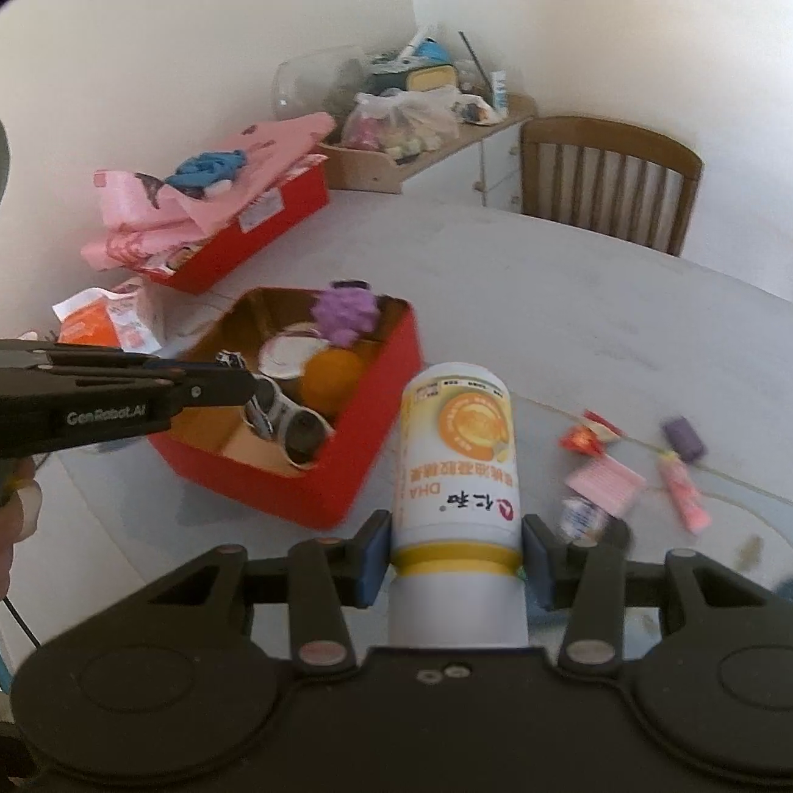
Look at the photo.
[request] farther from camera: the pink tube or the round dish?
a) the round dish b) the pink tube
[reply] a) the round dish
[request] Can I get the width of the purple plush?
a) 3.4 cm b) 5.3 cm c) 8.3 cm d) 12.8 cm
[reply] b) 5.3 cm
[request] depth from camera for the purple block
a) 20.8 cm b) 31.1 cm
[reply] b) 31.1 cm
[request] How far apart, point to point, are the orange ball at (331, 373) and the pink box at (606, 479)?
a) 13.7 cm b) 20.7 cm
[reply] b) 20.7 cm
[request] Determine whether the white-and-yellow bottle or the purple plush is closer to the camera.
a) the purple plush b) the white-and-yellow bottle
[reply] b) the white-and-yellow bottle
